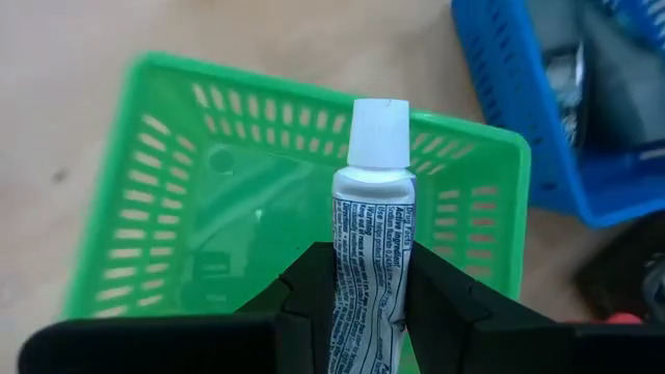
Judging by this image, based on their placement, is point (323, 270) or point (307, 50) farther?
point (307, 50)

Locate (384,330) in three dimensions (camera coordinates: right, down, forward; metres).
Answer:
(0.013, 0.037, 0.088)

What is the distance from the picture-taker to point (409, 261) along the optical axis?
0.09 m

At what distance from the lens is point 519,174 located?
0.13 metres

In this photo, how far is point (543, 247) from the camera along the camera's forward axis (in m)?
0.19

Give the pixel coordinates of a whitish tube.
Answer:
[371, 249]

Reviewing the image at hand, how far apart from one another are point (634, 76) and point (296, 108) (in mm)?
173

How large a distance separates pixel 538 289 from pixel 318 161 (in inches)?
5.67

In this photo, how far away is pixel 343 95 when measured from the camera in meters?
0.12

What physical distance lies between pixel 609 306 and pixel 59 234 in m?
0.28

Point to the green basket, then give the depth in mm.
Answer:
(156,197), 135 mm

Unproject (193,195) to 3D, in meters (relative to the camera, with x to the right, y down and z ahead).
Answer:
(-0.068, 0.003, 0.161)

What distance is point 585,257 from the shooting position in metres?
0.20

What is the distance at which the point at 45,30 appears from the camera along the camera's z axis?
0.17 meters

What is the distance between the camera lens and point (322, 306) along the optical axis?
66 millimetres

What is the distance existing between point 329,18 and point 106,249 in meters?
0.16

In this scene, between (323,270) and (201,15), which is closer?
(323,270)

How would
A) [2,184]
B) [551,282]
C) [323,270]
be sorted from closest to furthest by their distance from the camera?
[323,270] → [2,184] → [551,282]

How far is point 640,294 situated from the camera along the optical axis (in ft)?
0.53

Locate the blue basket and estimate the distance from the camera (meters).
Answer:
(520, 114), 0.155 meters
